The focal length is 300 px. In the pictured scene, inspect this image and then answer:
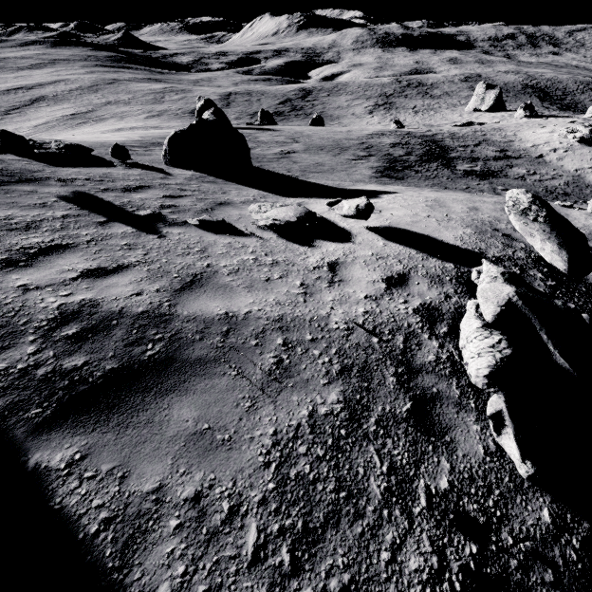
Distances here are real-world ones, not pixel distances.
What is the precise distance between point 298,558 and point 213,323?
2.23m

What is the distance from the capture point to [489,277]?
11.7ft

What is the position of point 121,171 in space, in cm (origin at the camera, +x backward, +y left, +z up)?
(-895, 511, 366)

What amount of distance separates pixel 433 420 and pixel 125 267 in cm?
416

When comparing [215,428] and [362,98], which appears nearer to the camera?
[215,428]

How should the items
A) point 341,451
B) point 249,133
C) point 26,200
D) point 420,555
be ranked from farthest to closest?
point 249,133 > point 26,200 > point 341,451 > point 420,555

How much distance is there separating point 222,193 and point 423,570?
8.64 m

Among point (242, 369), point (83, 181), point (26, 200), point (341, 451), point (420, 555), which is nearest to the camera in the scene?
point (420, 555)

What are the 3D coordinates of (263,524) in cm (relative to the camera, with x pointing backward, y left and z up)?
(-207, 22, -155)

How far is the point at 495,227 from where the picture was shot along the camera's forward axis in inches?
289

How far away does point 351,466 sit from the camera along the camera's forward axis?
2441mm

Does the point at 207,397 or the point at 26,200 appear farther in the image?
the point at 26,200

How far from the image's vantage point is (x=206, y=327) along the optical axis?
11.1 ft

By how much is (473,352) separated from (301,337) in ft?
5.76

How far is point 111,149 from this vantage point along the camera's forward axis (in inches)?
403

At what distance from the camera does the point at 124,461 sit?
2253 mm

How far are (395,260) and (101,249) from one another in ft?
15.5

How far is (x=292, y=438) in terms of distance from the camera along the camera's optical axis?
8.38ft

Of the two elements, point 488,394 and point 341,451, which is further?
point 488,394

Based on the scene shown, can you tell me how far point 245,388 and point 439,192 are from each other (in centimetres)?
1199

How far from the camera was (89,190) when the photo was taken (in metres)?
6.93

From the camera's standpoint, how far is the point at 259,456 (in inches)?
94.7

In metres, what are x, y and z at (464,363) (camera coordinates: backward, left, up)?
(-3.02, -1.69, -0.68)
